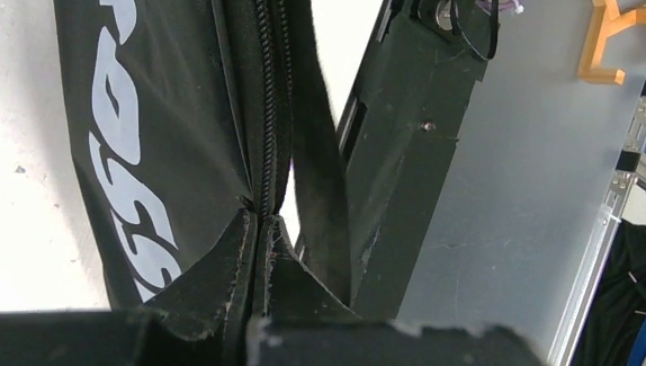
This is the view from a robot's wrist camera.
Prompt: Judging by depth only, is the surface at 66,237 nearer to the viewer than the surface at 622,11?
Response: yes

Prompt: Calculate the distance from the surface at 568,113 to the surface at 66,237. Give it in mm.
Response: Close to 609 millimeters.

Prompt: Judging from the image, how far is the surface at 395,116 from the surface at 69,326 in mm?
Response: Around 443 millimeters, point to point.

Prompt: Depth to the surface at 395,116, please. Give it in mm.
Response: Somewhere near 462 millimeters.

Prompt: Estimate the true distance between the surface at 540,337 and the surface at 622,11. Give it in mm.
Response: I get 462 millimeters.

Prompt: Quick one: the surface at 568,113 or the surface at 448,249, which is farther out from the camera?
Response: It's the surface at 568,113.

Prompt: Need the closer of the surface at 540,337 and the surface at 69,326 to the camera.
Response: The surface at 69,326 is nearer.

